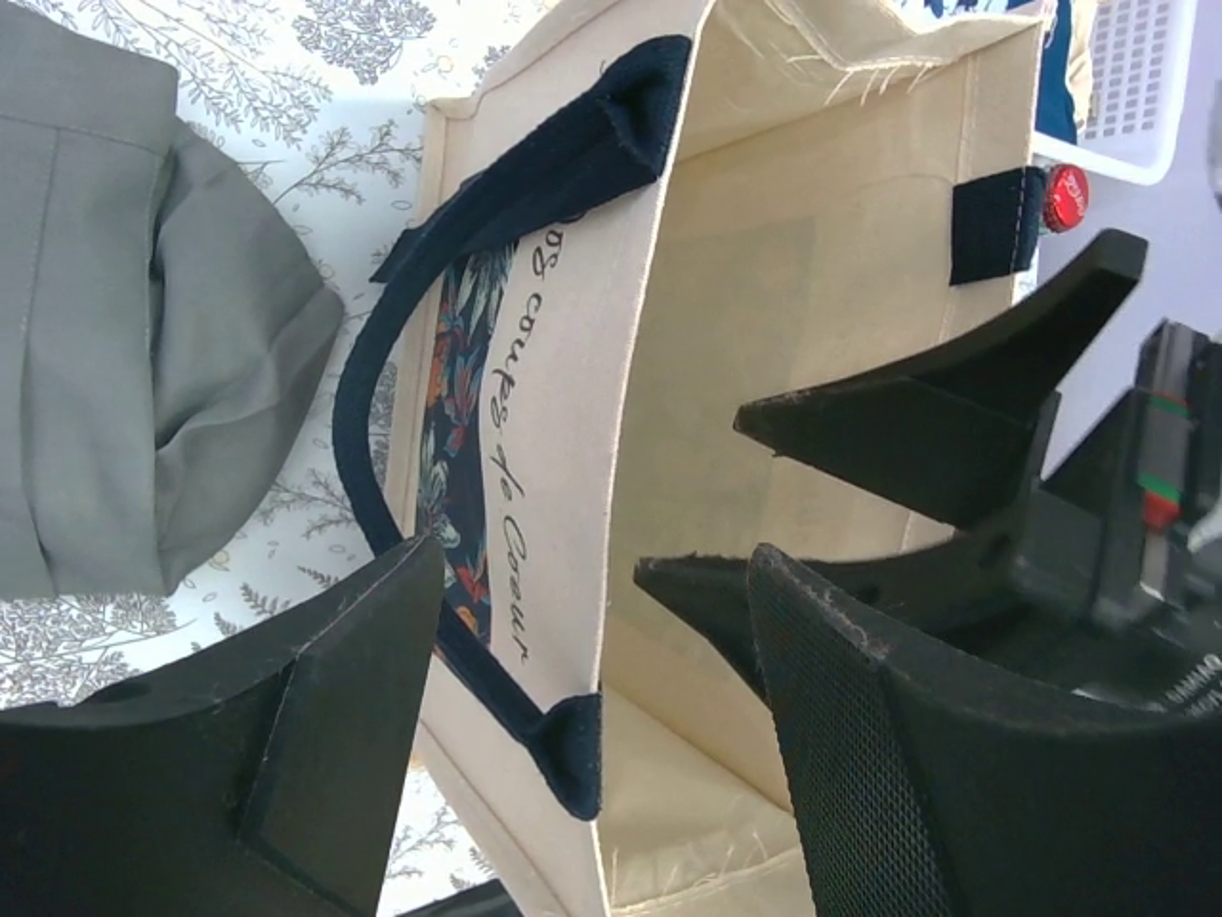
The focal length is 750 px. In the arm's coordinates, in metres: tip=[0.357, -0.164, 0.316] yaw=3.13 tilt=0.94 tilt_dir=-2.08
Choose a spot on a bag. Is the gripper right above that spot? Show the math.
Bag: at (718, 205)
Where the gripper would land: (293, 456)
Offset right in the picture ≈ 0.201 m
Offset up in the picture ≈ 0.135 m
Picture right, in the arm's axes = (cos(yaw), sin(yaw)) = (cos(3.13), sin(3.13)) = (-1.000, 0.012)
Picture up, in the arm's axes = (-sin(yaw), cos(yaw)) = (-0.012, -1.000)
Move = offset right × picture right + offset up × picture up = 0.201 × (-1.000, 0.012) + 0.135 × (-0.012, -1.000) = (-0.203, -0.133) m
Target = tip + move = (0.357, -0.164) + (-0.203, -0.133) = (0.154, -0.297) m
Length of the move = √((-0.203)² + (-0.133)²) = 0.243 m
Lined up (within 0.02 m)? 0.243 ≥ 0.02, so no
